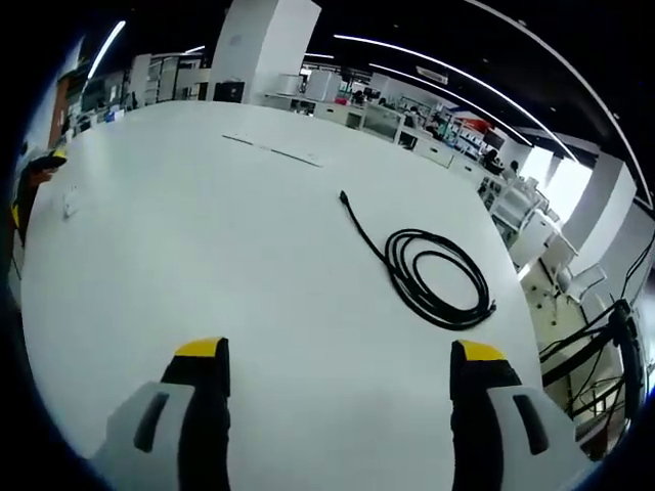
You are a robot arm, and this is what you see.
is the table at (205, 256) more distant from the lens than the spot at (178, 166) No
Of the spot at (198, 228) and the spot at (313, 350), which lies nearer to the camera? The spot at (313, 350)
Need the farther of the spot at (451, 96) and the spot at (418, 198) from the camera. The spot at (451, 96)
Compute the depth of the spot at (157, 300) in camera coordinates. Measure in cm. 12.5 cm
